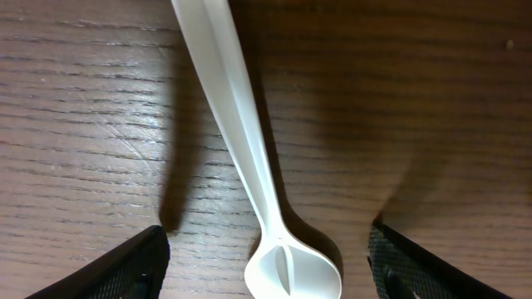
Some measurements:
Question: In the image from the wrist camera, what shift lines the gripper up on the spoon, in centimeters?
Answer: right by 1.1 and down by 1.5

